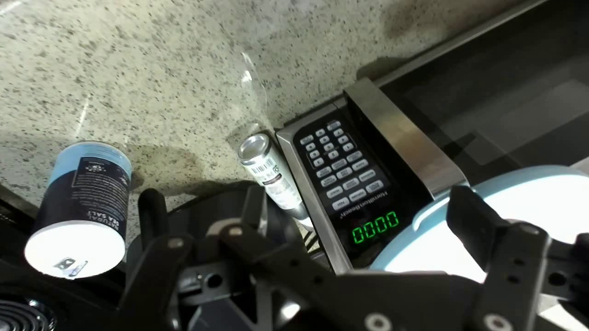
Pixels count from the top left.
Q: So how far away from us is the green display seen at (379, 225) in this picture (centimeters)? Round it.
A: Approximately 31 cm.
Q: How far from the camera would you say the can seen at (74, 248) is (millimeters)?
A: Approximately 337 mm.
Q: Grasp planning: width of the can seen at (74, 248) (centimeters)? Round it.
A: Approximately 9 cm.
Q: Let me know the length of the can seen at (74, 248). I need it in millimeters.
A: Approximately 160 mm.
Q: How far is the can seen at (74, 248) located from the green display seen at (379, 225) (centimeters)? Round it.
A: Approximately 30 cm.
